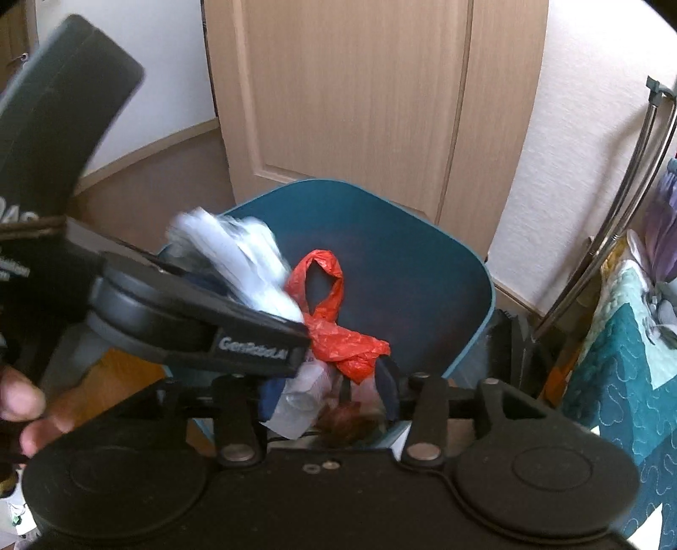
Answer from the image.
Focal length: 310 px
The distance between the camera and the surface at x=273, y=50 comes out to 54.2 cm.
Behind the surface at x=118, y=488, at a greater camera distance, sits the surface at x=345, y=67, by 46.2 cm.
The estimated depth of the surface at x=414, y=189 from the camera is 61.0 cm.
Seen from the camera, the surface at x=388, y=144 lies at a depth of 57.5 cm.
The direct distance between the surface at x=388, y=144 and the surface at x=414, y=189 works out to 10.6 cm.
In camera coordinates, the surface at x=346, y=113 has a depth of 57.4 cm.
